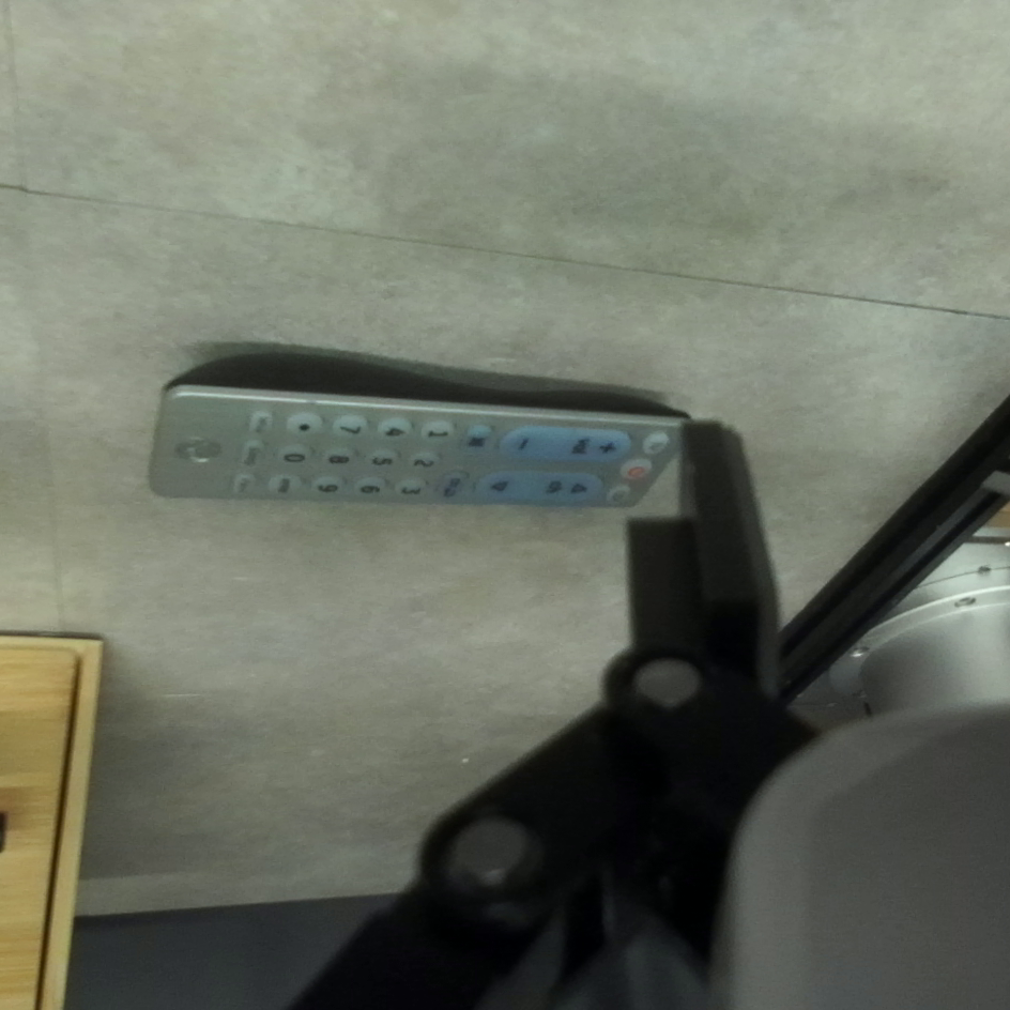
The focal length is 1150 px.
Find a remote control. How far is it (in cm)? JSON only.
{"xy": [288, 426], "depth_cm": 30.3}
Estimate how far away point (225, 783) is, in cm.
58.0
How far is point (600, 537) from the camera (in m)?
0.433
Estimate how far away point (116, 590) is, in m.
0.408
